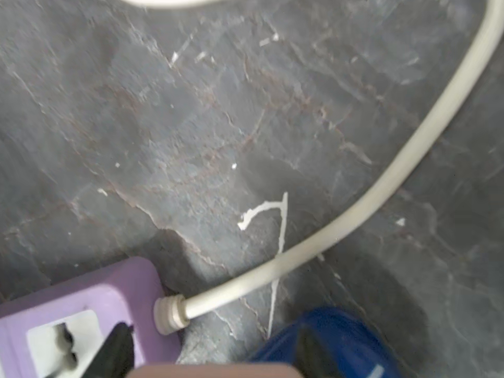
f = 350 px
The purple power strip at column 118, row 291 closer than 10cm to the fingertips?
Yes
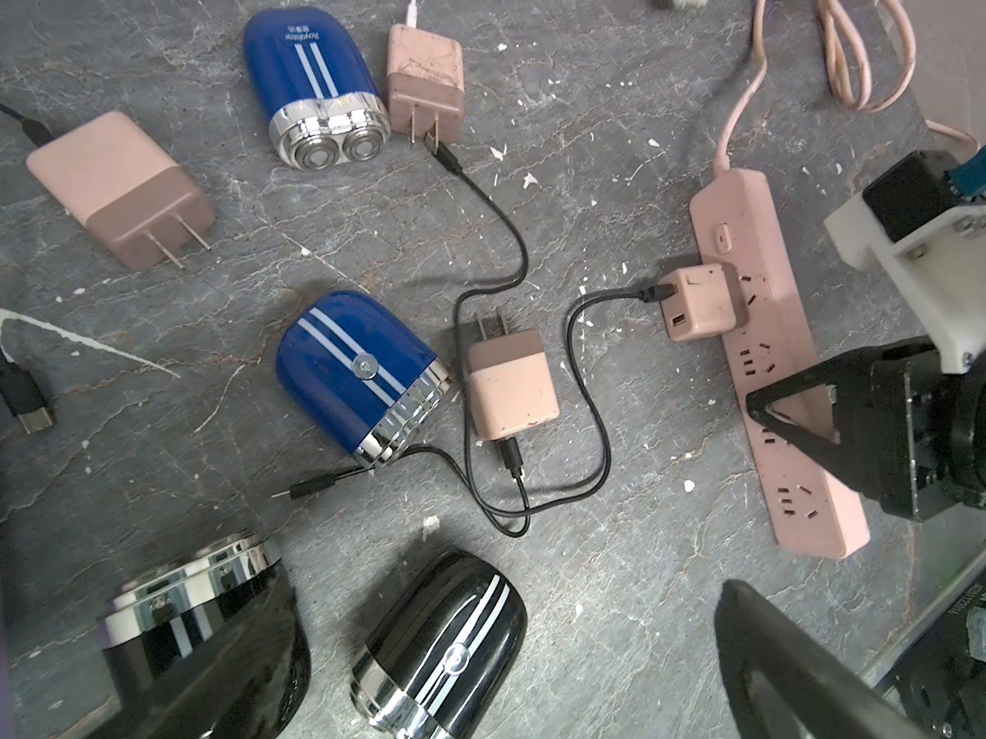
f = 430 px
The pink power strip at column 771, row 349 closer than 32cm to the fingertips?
Yes
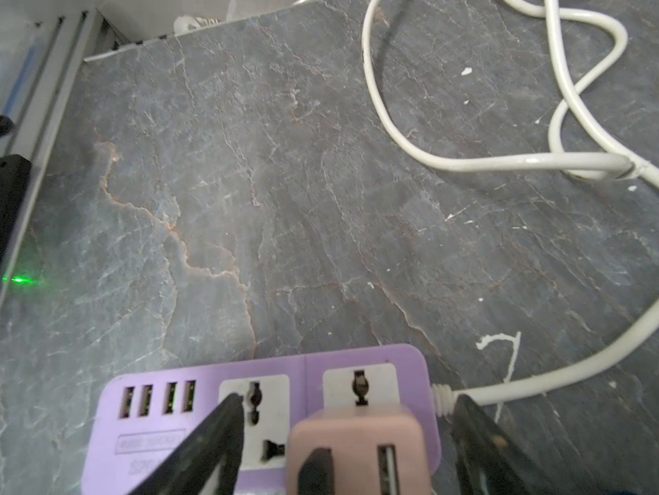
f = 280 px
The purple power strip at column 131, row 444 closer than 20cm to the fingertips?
Yes
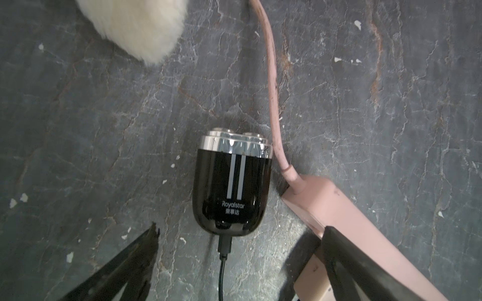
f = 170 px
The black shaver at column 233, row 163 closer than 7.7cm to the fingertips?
Yes
